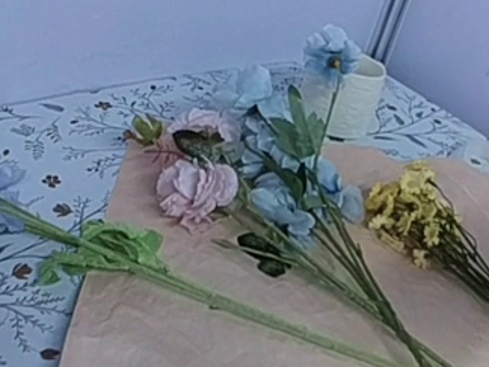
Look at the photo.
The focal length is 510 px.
If the photo were rotated a quarter turn clockwise, would the pale blue bloom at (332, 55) end up nearer the bottom or top?
[A] top
[B] bottom
Answer: B
Is the strip of image to the left of the pale blue bloom wider than the strip to its right?
[A] yes
[B] no
Answer: A
